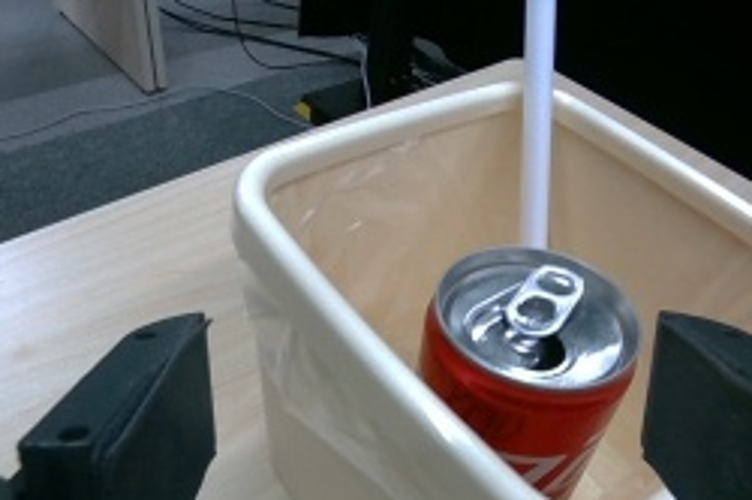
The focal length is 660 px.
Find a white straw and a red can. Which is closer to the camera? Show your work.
White straw: at (539, 31), depth: about 25.3 cm
Red can: at (530, 332), depth: about 16.7 cm
Compare the depths: 16.7 < 25.3
Answer: red can
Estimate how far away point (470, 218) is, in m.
0.30
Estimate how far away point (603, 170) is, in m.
0.26
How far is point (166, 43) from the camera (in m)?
1.82
